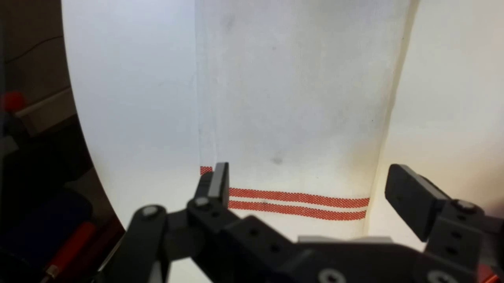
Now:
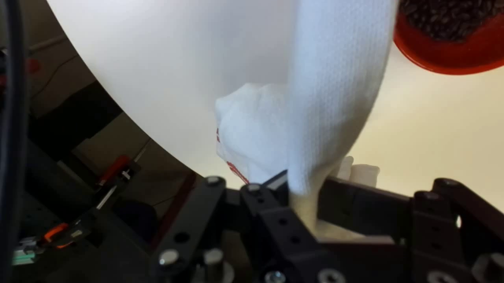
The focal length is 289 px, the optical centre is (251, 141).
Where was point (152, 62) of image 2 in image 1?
[179, 192]
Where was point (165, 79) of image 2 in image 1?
hidden
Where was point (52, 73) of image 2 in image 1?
[35, 40]
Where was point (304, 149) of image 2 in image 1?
moved
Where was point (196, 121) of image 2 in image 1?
hidden
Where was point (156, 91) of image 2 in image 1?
hidden
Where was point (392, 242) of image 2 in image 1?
on the gripper
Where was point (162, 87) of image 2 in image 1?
hidden
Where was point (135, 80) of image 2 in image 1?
[148, 198]
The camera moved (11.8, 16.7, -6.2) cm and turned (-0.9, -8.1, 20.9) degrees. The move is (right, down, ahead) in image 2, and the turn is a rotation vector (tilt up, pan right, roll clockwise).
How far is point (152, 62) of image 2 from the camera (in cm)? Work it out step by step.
Match in image 1: (179, 192)
Lens distortion: small
With the camera's turn undone = (179, 192) rotated by (0.9, 8.1, -20.9) degrees = (242, 201)
Shift in y = 201 - 62 = 139 px
Pixels from centre = 201 - 141 = 60 px
Depth = (focal length × move down - pixels from centre × move ahead) / shift = (289 × 16.7 - 60 × (-6.2)) / 139 = (4826.3 - (-372)) / 139 = 5198.3 / 139 = 37.4 cm
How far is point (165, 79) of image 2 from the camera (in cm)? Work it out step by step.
Match in image 1: hidden, so can't triangulate
Depth ≈ 38.5 cm
